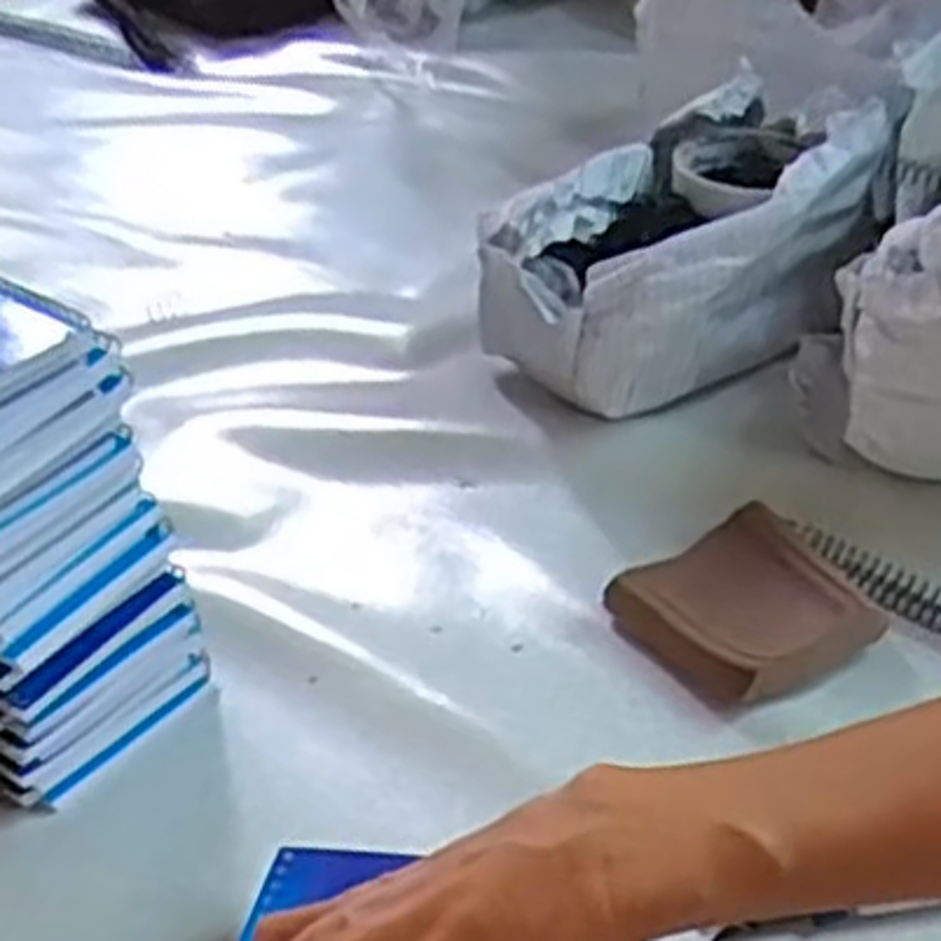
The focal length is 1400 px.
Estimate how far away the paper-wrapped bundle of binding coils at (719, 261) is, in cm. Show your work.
Opposite edges: (481, 346), (893, 124)
Physical size: about 23.7 cm
Size in the image = sqrt((893 - 481)^2 + (346 - 124)^2) = 468 px
Depth = focal length * physical size / size in the image = 1400 * 23.7 / 468 = 70.9 cm
